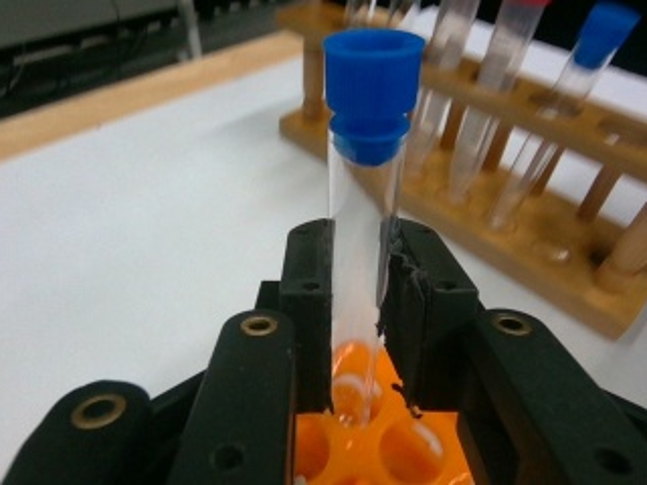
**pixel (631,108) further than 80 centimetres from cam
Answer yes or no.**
no

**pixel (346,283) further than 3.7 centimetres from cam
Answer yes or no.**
yes

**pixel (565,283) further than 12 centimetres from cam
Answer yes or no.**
yes

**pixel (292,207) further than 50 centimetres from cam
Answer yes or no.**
no

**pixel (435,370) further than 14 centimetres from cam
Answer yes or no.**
no

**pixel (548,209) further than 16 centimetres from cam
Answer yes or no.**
yes

